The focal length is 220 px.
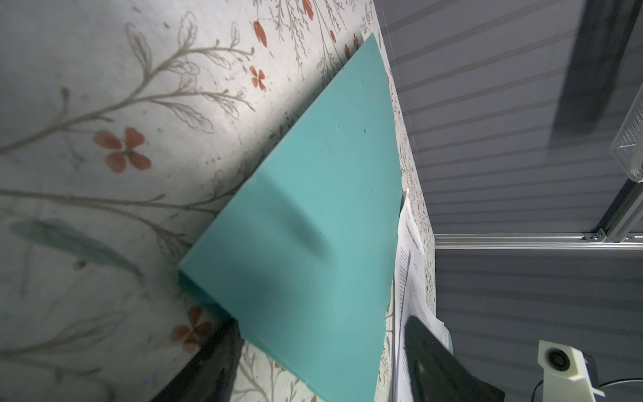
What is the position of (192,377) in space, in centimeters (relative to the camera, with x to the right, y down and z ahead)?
(-3.7, 4.7, 6.4)

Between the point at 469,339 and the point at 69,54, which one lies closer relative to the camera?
the point at 69,54

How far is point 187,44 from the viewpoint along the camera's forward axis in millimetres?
90

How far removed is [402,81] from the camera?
0.47 meters

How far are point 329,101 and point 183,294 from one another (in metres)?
0.15

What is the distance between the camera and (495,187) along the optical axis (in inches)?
24.36

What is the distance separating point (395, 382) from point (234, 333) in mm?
276

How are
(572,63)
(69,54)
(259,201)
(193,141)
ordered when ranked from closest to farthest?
(69,54) → (193,141) → (259,201) → (572,63)

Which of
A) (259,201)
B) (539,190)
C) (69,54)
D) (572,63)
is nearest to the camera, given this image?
(69,54)

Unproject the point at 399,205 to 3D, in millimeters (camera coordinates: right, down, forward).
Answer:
(121, 6, 352)

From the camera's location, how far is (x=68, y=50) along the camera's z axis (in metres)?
0.06

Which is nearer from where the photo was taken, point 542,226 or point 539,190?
point 539,190

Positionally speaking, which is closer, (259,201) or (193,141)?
(193,141)

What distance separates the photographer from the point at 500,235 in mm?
763

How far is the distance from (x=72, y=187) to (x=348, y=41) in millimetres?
258

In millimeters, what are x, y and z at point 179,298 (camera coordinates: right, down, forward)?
(-51, 32, 80)

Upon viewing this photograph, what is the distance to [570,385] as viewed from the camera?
249 millimetres

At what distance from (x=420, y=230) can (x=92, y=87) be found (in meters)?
0.59

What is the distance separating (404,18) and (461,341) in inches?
31.56

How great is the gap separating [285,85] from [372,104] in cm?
15.6

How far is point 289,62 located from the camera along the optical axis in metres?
0.15

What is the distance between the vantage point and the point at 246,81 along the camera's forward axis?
11.5 centimetres

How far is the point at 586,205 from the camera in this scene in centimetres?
58.8
